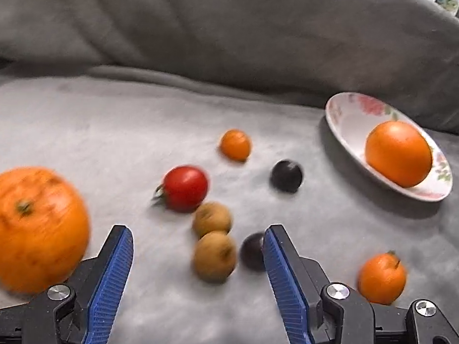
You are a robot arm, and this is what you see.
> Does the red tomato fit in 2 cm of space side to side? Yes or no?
No
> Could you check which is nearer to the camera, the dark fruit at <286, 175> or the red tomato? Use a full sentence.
Out of the dark fruit at <286, 175> and the red tomato, closest to the camera is the red tomato.
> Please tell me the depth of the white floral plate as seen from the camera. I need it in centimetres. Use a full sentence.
The depth of the white floral plate is 35.3 cm.
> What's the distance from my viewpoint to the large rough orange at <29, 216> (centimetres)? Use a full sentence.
From the viewpoint of this photo, the large rough orange at <29, 216> is 13.6 cm away.
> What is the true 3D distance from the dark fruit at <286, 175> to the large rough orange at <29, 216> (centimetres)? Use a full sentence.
The distance from the dark fruit at <286, 175> to the large rough orange at <29, 216> is 19.2 cm.
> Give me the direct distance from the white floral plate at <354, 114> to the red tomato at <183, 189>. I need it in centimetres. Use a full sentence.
As the crow flies, the white floral plate at <354, 114> to the red tomato at <183, 189> is 26.1 cm.
